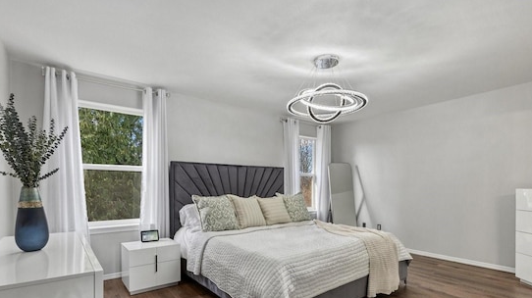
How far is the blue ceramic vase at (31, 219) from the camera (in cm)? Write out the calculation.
Edge pixels: (31, 187), (31, 252)
Actual size ≈ 37.2 cm
Size in the image = 252 − 187 = 65 px
Focal length ≈ 270 px
Depth = focal length × actual size / size in the image = 270 × 37.2 / 65 = 154.5 cm
